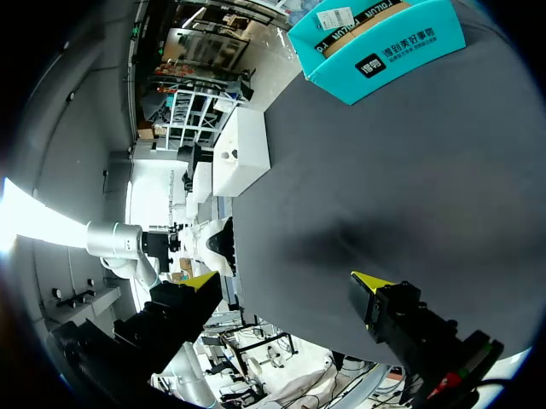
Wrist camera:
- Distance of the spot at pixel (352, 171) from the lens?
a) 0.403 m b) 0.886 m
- a) 0.403 m
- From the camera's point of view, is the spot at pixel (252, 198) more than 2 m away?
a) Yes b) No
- b) No
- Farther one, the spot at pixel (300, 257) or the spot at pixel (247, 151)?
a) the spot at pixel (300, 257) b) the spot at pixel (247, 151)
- b) the spot at pixel (247, 151)
